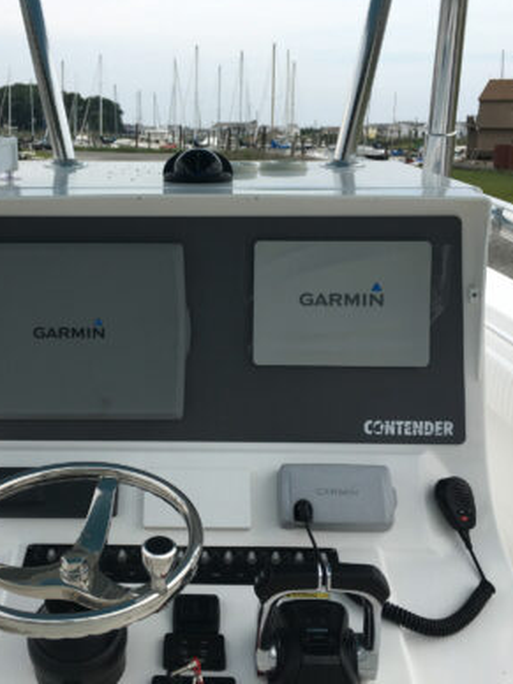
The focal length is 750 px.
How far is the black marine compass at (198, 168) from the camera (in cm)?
145.8
